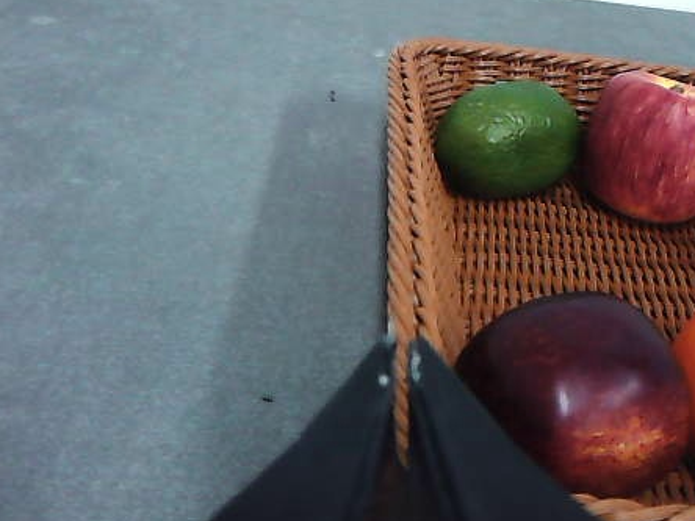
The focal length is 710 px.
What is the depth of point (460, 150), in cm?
33.9
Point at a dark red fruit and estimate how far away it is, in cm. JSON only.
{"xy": [576, 387], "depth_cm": 19.3}
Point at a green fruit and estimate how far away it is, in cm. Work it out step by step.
Pixel: (509, 140)
Edge pixels: (504, 80), (511, 197)
Span in the image = √((511 − 504)² + (197 − 80)²) = 117 px
Actual span ≈ 5.8 cm
Depth = focal length × actual span ÷ span in the image = 710 × 5.8 ÷ 117 = 35.2 cm
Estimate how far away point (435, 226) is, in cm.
27.9
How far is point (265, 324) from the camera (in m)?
0.289
